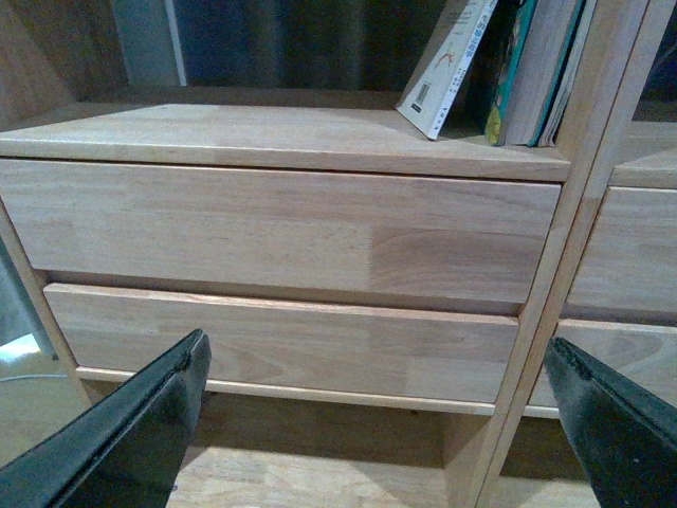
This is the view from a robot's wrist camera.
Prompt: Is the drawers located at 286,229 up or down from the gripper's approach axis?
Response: down

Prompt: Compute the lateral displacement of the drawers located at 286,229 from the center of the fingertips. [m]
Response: left by 0.060 m

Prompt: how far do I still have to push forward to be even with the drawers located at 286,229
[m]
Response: 0.302 m

